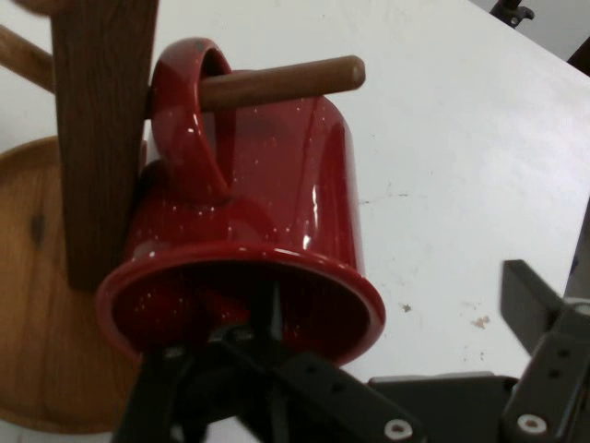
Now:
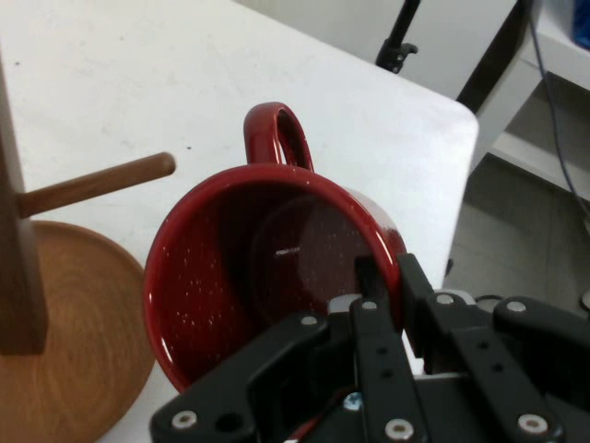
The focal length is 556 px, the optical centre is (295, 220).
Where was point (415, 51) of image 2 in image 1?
[531, 16]
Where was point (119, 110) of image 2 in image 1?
[215, 25]
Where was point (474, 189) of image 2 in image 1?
hidden
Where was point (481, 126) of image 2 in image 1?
hidden
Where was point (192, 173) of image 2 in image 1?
hidden
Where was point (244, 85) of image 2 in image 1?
[356, 19]
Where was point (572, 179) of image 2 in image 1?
out of view
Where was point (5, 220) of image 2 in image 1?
[123, 118]
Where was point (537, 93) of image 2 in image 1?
out of view
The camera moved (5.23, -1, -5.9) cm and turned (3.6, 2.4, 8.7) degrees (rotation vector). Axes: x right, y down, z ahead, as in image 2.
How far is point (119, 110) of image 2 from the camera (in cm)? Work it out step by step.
Match in image 1: (215, 25)
Lens distortion: small
With the camera's turn undone = (215, 25) rotated by (-3.6, -2.4, -8.7) degrees = (167, 78)
Parallax in x = 167 - 119 = 48 px
Pixels from centre = 167 - 295 = -128 px
Depth = (focal length × move right - pixels from centre × move ahead) / parallax = (556 × 5.23 - (-128) × (-5.9)) / 48 = (2907.88 - 755.2) / 48 = 2152.68 / 48 = 44.8 cm
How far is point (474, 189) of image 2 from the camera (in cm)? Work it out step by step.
Match in image 1: hidden, so can't triangulate
Depth by eye ≈ 129.0 cm
